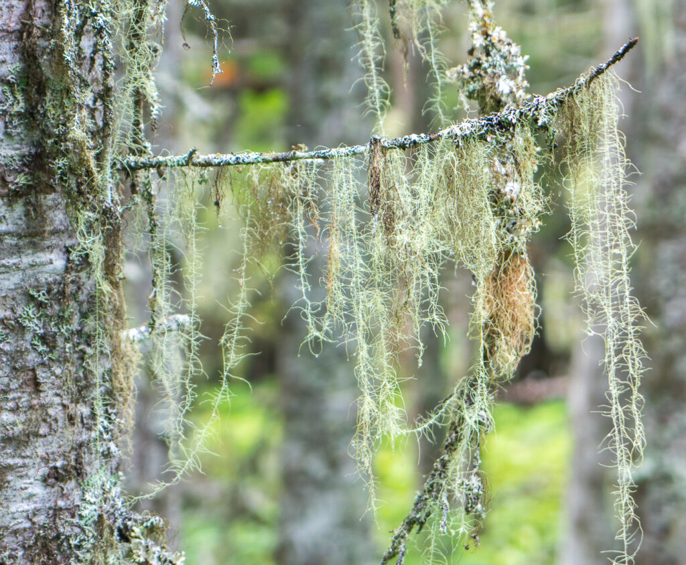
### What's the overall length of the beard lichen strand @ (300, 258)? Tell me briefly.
My estimate is 16.5 cm.

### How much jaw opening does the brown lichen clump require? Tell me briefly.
I'd put it at 4.0 cm.

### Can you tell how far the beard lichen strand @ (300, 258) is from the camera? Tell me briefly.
Looks like 72.4 cm.

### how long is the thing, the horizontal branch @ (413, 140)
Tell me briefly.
It comes to about 41.3 cm.

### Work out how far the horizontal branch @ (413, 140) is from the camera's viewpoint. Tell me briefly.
Maybe 70.4 cm.

